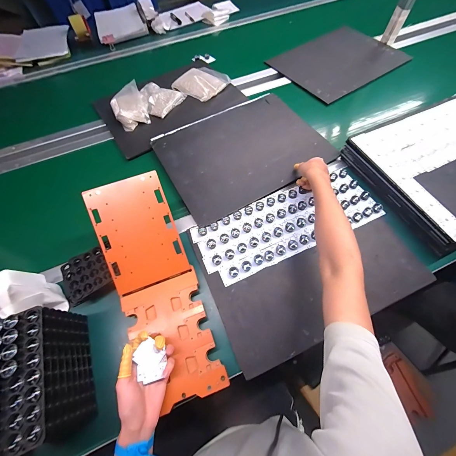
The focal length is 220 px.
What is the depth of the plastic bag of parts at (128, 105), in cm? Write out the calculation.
Edges: (124, 86), (148, 124)
Physical size ≈ 16.0 cm
Apparent size = sqrt((148 - 124)^2 + (124 - 86)^2) = 45 px
Distance = focal length * physical size / apparent size = 220 * 16.0 / 45 = 78.2 cm
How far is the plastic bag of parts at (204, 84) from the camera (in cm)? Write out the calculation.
Edges: (171, 86), (230, 80)
Physical size ≈ 22.9 cm
Apparent size = sqrt((230 - 171)^2 + (86 - 80)^2) = 59 px
Distance = focal length * physical size / apparent size = 220 * 22.9 / 59 = 85.4 cm
